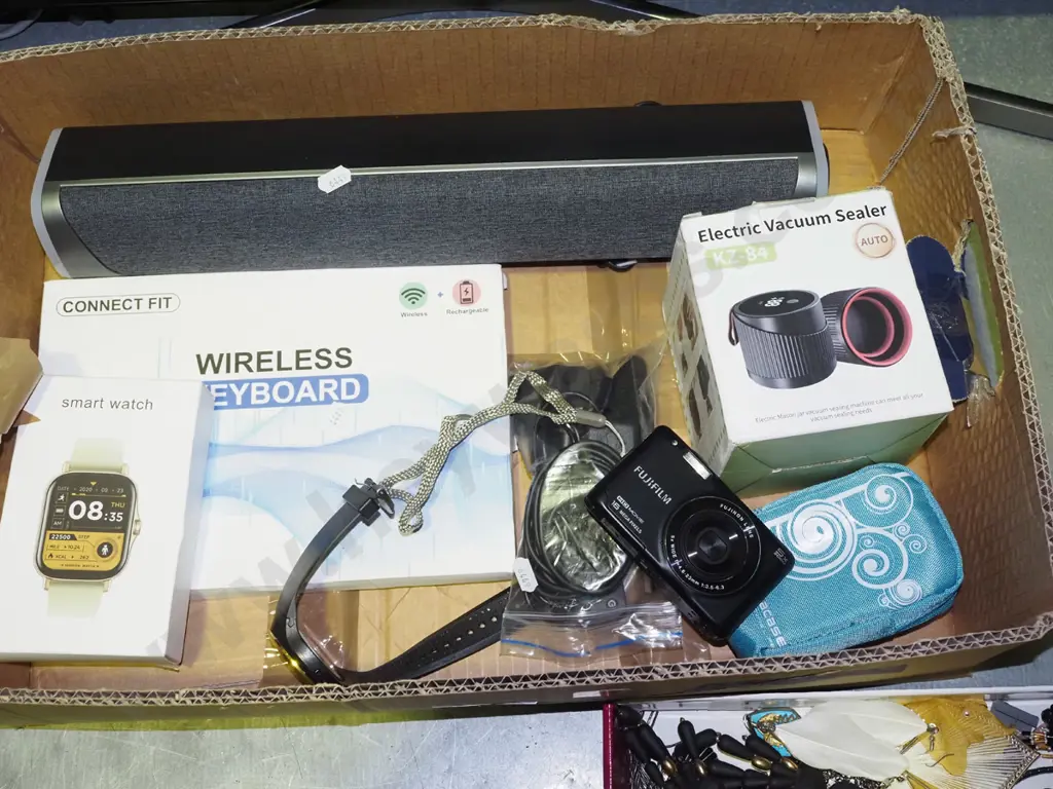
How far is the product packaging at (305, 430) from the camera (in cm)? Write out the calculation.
Edges: (44, 374), (506, 374)
Physical span ≈ 25.3 cm
Span in the image = 506 - 44 = 462 px
Focal length ≈ 1280 px
Distance from the camera = focal length × physical span / span in the image = 1280 × 25.3 / 462 = 70.1 cm
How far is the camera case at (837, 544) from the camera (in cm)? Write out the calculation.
Edges: (733, 652), (924, 482)
Physical span ≈ 13.7 cm
Span in the image = √((924 - 733)² + (652 - 482)²) = 256 px
Distance from the camera = focal length × physical span / span in the image = 1280 × 13.7 / 256 = 68.5 cm
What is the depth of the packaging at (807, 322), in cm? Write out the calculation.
Edges: (769, 202), (835, 476)
Physical span ≈ 15.0 cm
Span in the image = √((835 - 769)² + (476 - 202)²) = 282 px
Distance from the camera = focal length × physical span / span in the image = 1280 × 15.0 / 282 = 68.1 cm
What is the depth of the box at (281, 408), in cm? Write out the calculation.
Edges: (44, 372), (508, 372)
Physical span ≈ 25.4 cm
Span in the image = 508 - 44 = 464 px
Distance from the camera = focal length × physical span / span in the image = 1280 × 25.4 / 464 = 70.1 cm
